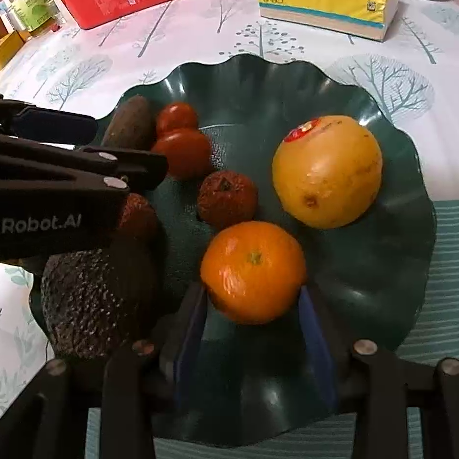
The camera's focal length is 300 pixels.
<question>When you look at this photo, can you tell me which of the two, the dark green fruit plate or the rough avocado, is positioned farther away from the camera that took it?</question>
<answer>dark green fruit plate</answer>
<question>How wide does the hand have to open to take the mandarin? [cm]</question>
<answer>3.9</answer>
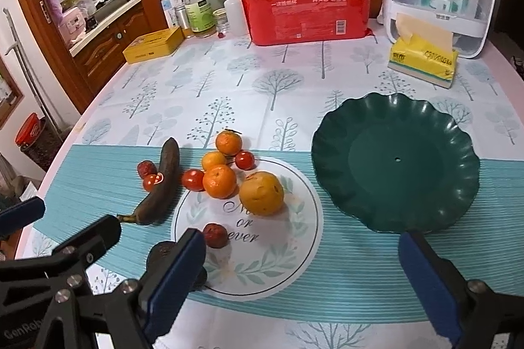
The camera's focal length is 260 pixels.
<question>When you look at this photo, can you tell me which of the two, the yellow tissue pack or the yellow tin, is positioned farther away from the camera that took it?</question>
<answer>yellow tin</answer>
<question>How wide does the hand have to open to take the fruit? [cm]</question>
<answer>5.4</answer>
